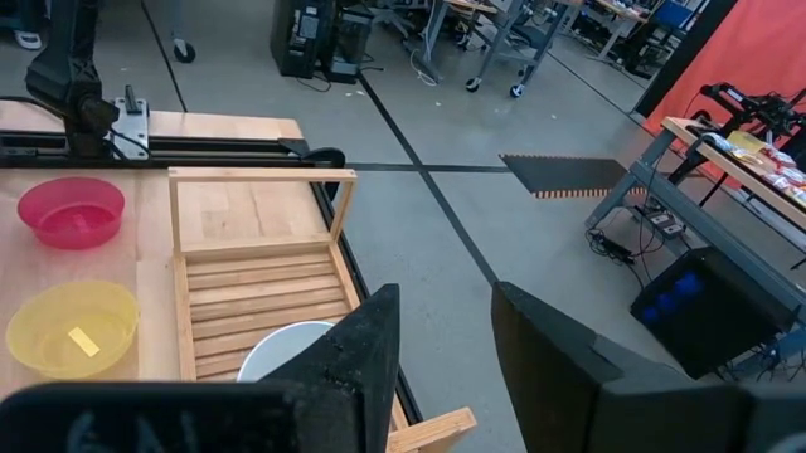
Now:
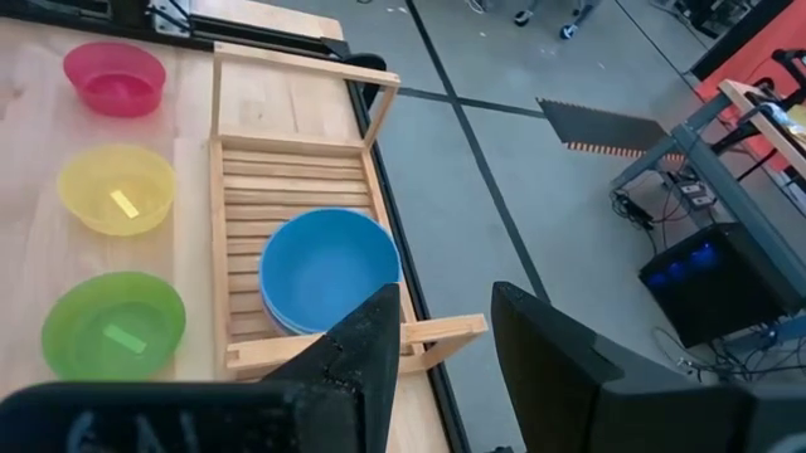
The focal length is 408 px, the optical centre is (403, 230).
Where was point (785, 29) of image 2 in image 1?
[706, 66]
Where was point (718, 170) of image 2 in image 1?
[679, 198]
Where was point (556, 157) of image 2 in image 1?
[527, 208]
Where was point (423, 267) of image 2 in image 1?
[414, 339]
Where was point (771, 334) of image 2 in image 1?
[772, 352]
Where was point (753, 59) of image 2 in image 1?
[686, 95]
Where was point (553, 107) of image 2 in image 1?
[516, 161]
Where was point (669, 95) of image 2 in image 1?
[620, 134]
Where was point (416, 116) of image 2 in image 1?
[386, 189]
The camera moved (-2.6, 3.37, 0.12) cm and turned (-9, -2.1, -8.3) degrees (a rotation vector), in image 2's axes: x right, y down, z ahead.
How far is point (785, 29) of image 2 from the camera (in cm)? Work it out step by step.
In image 1: (706, 66)
Lens distortion: small
With the camera's turn undone = (706, 66) rotated by (9, 2.1, 8.3) degrees = (781, 33)
Disparity in x = 781 - 785 = -4 px, too small to triangulate
Depth ≈ 380.7 cm
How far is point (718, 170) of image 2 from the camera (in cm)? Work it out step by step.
In image 1: (679, 198)
Lens distortion: small
With the camera's turn undone = (679, 198) rotated by (9, 2.1, 8.3) degrees = (713, 174)
Disparity in x = 713 - 718 = -5 px, too small to triangulate
Depth ≈ 215.2 cm
